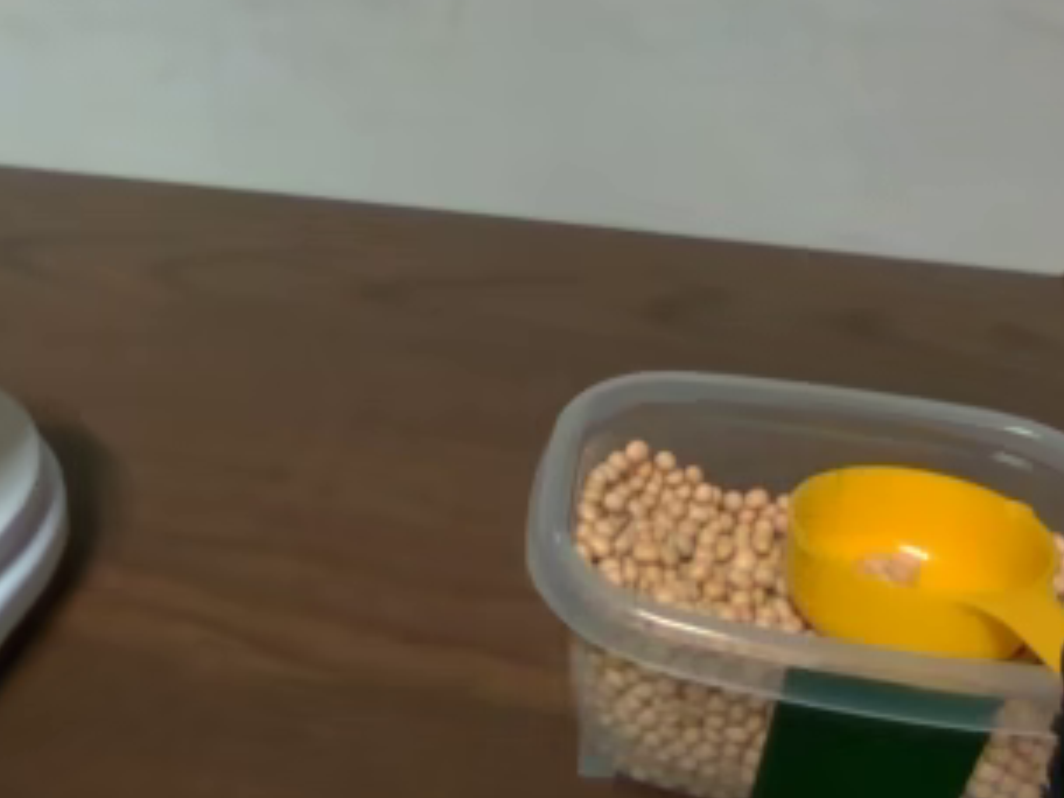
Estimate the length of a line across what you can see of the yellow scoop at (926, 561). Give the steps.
Physical size ~ 6.2 cm
Opposite edges: (790, 545), (1050, 577)
Size in pixels = sqrt((1050 - 790)**2 + (577 - 545)**2) = 262 px
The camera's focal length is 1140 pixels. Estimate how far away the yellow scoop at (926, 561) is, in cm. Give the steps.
Distance from the camera = focal length * physical size / size in pixels = 1140 * 6.2 / 262 = 27.0 cm
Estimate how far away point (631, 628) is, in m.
0.257
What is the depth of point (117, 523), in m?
0.392
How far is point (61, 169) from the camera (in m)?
0.669
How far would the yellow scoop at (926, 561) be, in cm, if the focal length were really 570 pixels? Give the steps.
Distance from the camera = focal length * physical size / size in pixels = 570 * 6.2 / 262 = 13.5 cm
